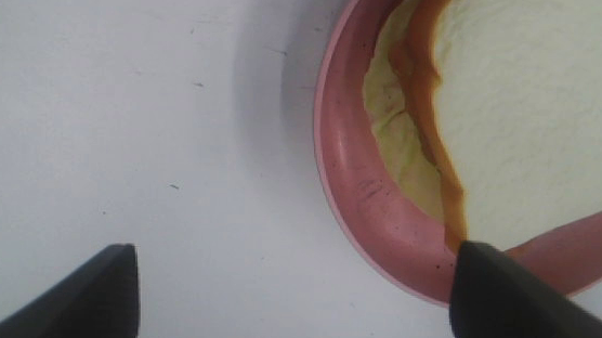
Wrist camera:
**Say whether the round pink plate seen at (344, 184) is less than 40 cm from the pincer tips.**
yes

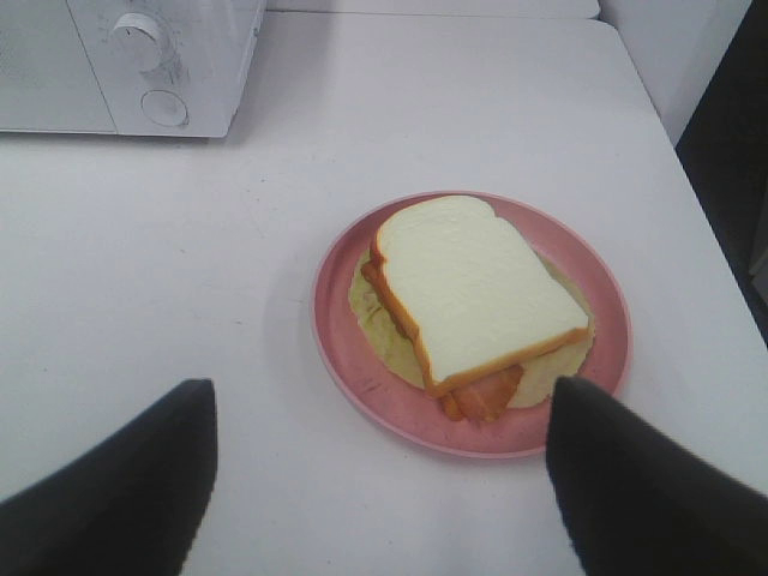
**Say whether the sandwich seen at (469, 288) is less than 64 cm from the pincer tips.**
yes

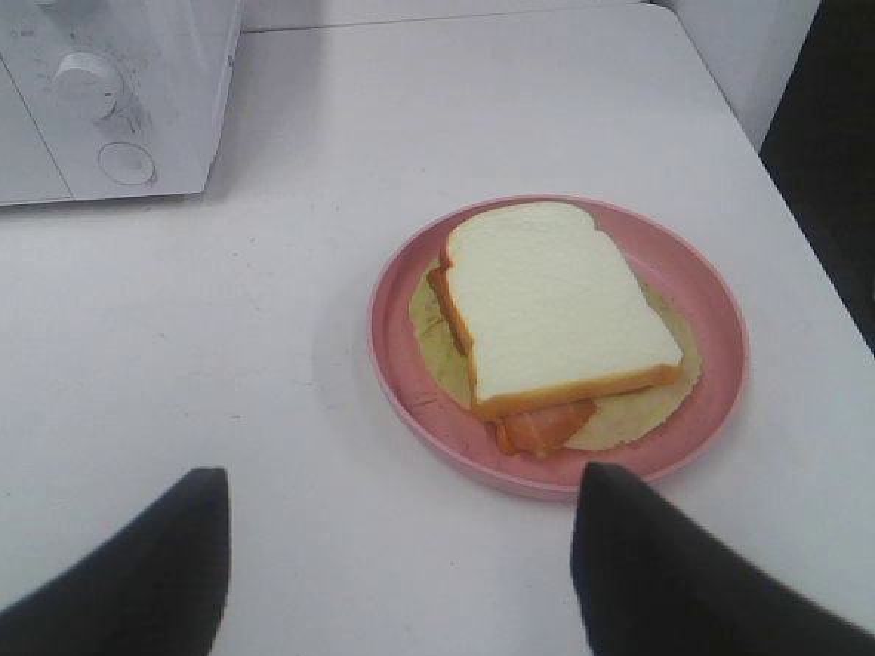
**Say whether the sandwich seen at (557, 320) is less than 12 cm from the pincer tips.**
no

